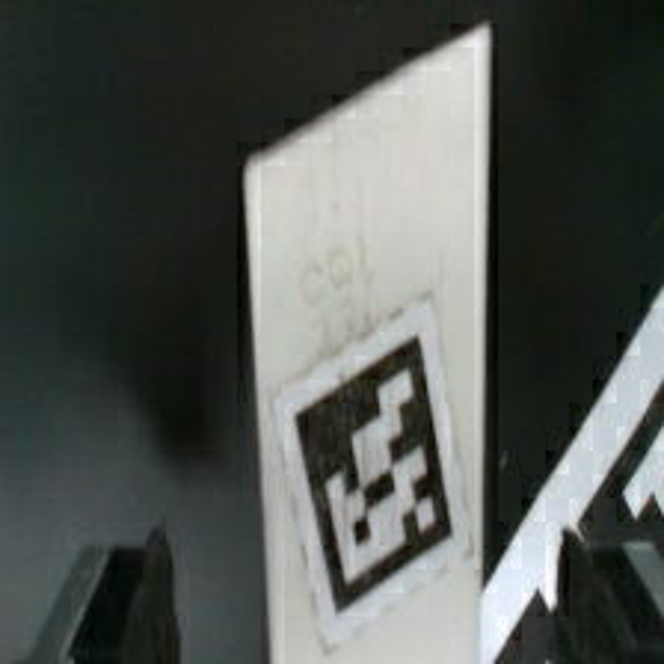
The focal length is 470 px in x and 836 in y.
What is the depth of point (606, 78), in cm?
10.6
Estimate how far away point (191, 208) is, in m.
0.096
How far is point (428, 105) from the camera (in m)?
0.065
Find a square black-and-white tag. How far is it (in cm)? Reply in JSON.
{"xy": [369, 437], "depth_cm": 7.0}
